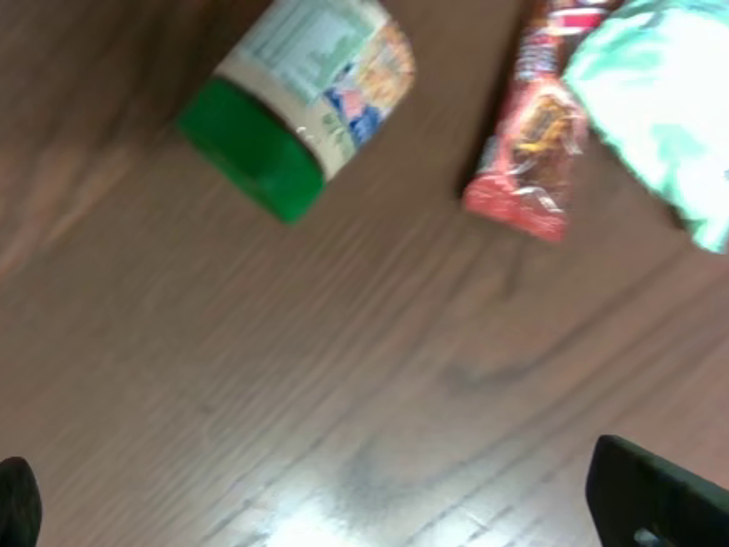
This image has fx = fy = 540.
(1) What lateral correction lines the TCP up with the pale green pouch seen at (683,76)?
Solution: Around 17.2cm right.
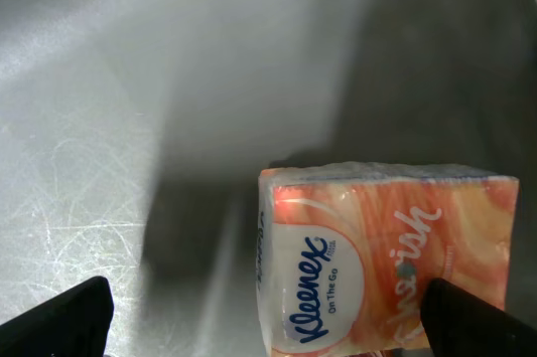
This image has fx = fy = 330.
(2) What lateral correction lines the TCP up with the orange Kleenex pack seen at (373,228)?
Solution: Around 3.0cm right.
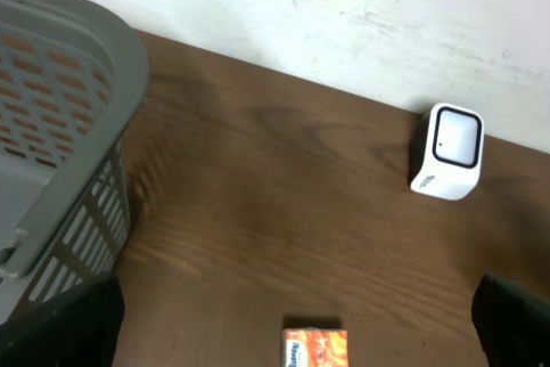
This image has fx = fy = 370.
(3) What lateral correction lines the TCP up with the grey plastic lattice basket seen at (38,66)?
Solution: Around 20.8cm left.
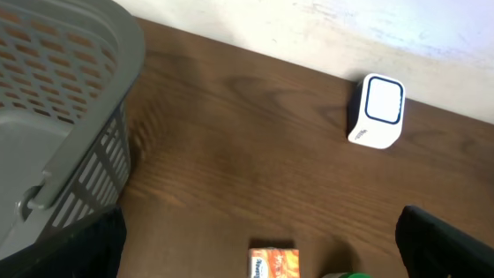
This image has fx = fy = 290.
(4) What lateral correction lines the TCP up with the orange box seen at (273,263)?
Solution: Around 2.0cm right.
